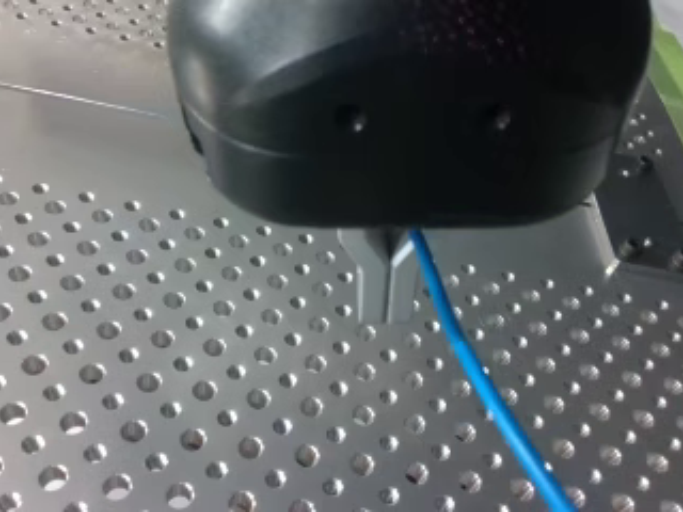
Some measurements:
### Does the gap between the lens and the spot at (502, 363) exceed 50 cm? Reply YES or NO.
NO

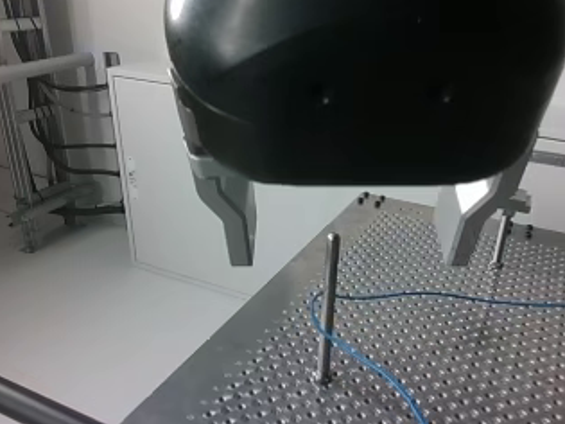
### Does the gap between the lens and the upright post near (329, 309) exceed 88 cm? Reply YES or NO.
NO

